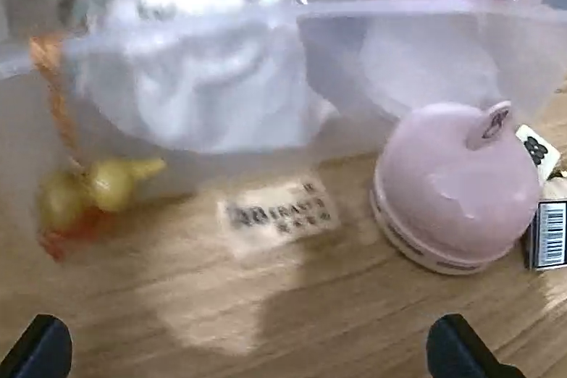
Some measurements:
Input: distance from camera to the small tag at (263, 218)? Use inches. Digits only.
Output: 5.8
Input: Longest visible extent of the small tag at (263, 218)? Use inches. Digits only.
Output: 1.6
